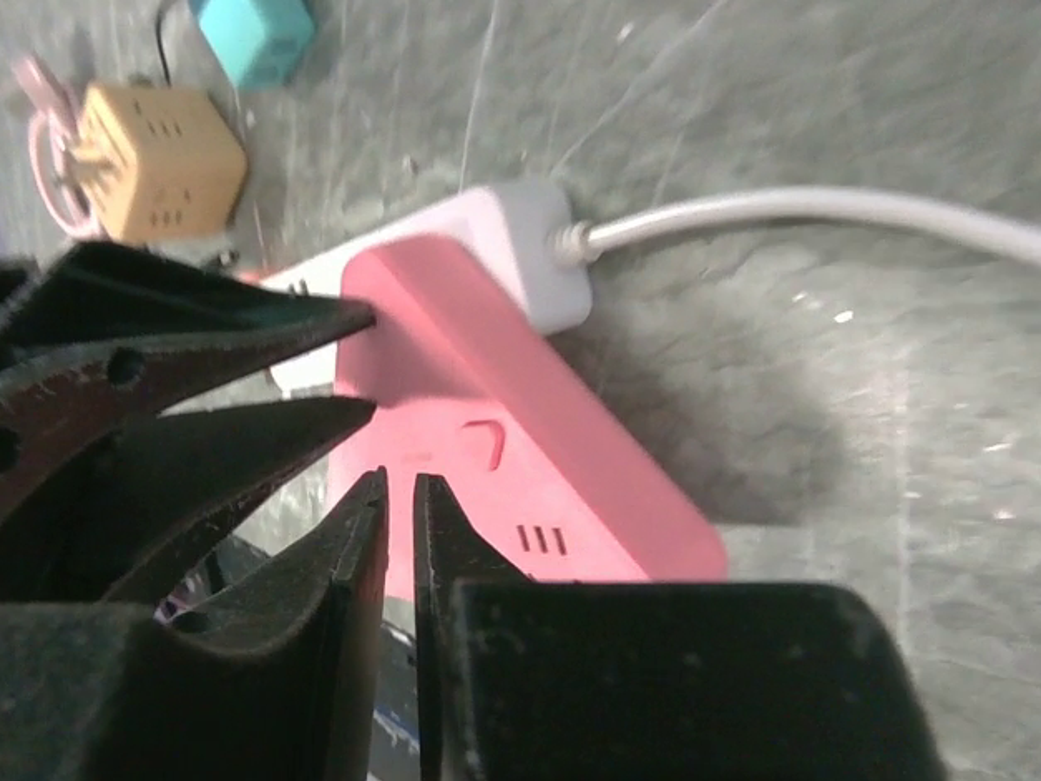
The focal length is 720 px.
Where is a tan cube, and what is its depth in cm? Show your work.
Pixel: (161, 183)
Edges: (83, 161), (245, 170)
Apparent size = √((245 - 83)² + (170 - 161)²) = 162 px
Physical size ≈ 7.5 cm
Depth = focal length · physical size / apparent size = 720 · 7.5 / 162 = 33.3 cm
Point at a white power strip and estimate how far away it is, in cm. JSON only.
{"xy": [503, 220], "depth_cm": 20.6}
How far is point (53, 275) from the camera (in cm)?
16.7
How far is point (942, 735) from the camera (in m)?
0.187
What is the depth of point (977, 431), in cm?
16.3
